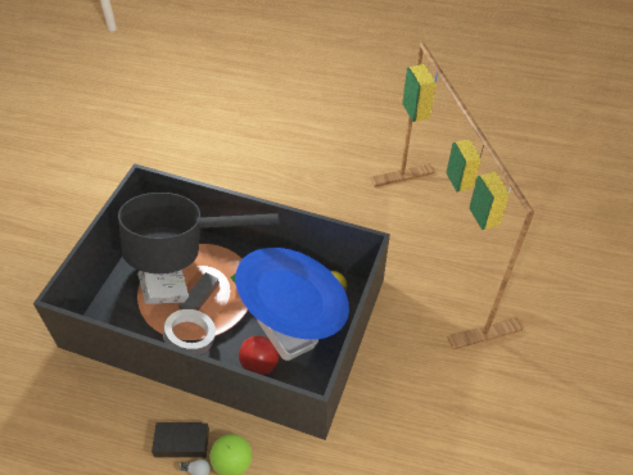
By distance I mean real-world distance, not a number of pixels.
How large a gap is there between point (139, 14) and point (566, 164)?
137.9cm

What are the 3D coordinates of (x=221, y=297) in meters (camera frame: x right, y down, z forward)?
(-0.211, 0.133, 1.548)

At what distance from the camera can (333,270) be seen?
1.600 metres

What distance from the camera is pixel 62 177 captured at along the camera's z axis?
1779 mm

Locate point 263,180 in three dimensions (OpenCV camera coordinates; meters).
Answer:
(-0.134, -0.145, 1.777)

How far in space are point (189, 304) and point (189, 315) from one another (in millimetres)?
45

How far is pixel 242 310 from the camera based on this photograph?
1514 mm

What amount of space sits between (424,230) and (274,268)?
413 millimetres

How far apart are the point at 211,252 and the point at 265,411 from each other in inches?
16.83

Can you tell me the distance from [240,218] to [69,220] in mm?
492

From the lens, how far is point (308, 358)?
4.786 feet

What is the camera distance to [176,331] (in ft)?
4.859

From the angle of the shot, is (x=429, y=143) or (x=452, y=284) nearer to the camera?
(x=452, y=284)

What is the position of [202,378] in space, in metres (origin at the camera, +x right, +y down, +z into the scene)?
(-0.218, 0.268, 1.330)

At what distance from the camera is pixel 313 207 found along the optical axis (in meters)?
1.722

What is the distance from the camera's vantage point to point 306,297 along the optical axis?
1448 millimetres

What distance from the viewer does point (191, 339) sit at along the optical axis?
4.811 ft

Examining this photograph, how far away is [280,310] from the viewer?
139.2 centimetres

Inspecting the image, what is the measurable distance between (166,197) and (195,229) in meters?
0.136
